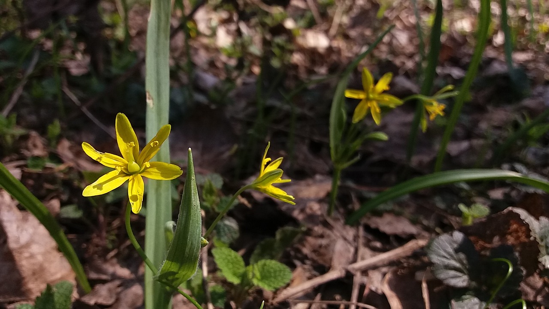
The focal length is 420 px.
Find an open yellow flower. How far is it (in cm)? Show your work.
Position in the image: (130, 163)
Opposite edges: (82, 193), (170, 128)
Span in pixels = √((170 − 82)² + (193 − 128)²) = 109 px
Actual span ≈ 2.8 cm
Depth = focal length × actual span ÷ span in pixels = 420 × 2.8 ÷ 109 = 10.8 cm
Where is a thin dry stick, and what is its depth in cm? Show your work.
Position in the image: (352, 269)
Opposite edges: (272, 299), (426, 241)
Span in pixels = √((426 − 272)² + (299 − 241)²) = 165 px
Actual span ≈ 6.2 cm
Depth = focal length × actual span ÷ span in pixels = 420 × 6.2 ÷ 165 = 15.8 cm
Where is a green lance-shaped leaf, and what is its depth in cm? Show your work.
Position in the image: (185, 235)
Opposite edges: (176, 286), (189, 148)
Span in pixels = √((189 − 176)² + (286 − 148)²) = 139 px
Actual span ≈ 3.3 cm
Depth = focal length × actual span ÷ span in pixels = 420 × 3.3 ÷ 139 = 10.0 cm
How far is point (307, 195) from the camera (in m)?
0.183
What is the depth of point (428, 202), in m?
0.194
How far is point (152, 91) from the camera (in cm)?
12.7
